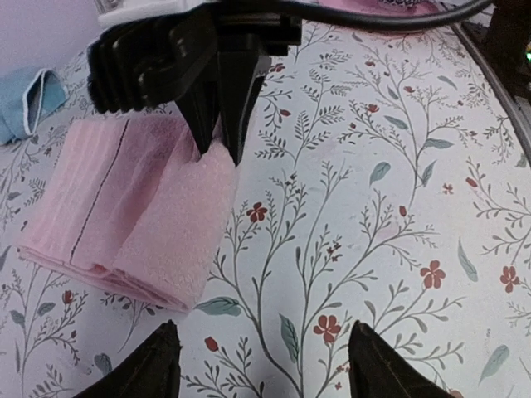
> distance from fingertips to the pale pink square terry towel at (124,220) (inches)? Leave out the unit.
5.9
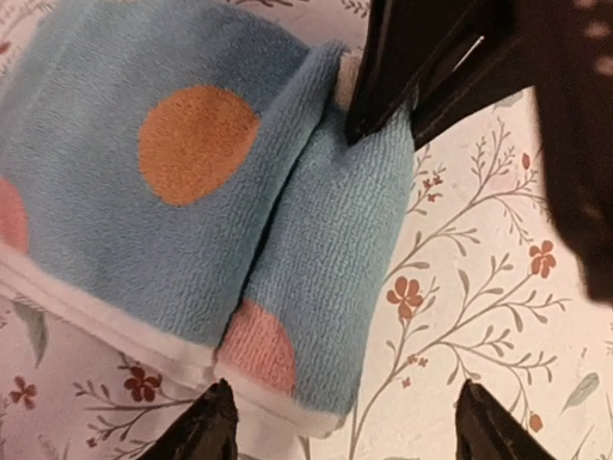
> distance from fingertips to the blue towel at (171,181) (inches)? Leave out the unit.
3.5
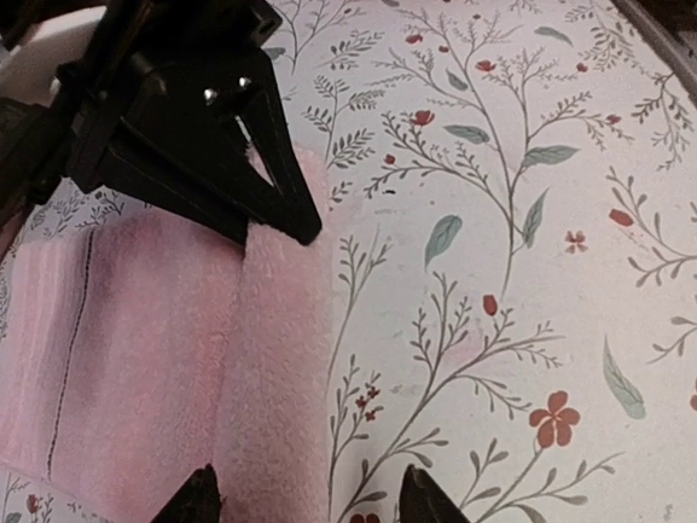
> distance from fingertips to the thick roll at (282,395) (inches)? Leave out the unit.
1.1
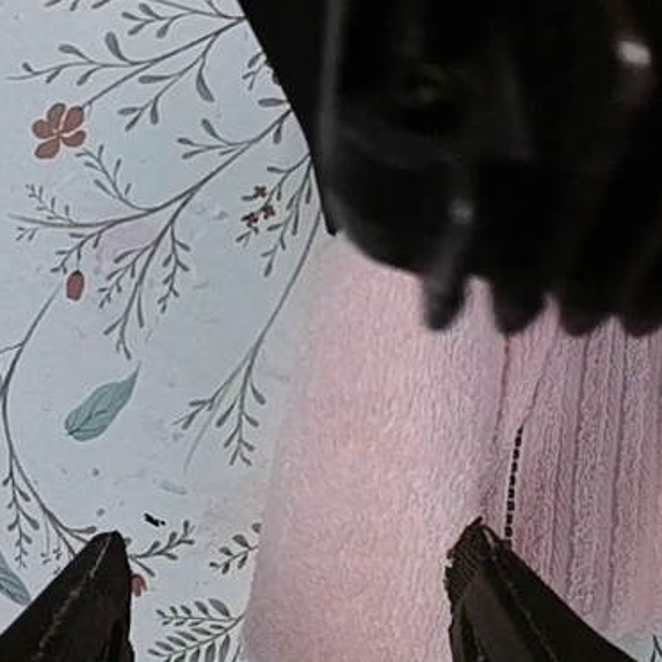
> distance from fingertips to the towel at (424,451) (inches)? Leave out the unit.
1.6
